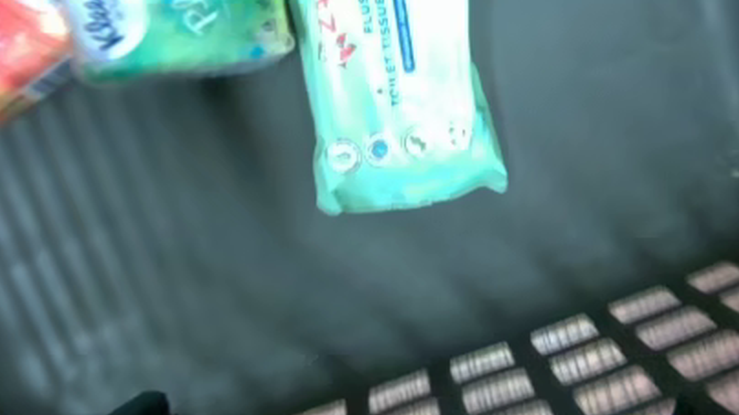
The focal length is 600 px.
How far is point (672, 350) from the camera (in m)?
0.21
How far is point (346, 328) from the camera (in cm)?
26.6
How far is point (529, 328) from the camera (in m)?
0.26
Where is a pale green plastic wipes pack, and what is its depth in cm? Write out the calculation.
Pixel: (410, 152)
Opposite edges: (302, 61), (466, 36)
Size in the image = sqrt((466 - 302)^2 + (61 - 36)^2) = 166 px
Real size ≈ 6.4 cm
Depth = focal length * real size / size in the image = 600 * 6.4 / 166 = 23.1 cm
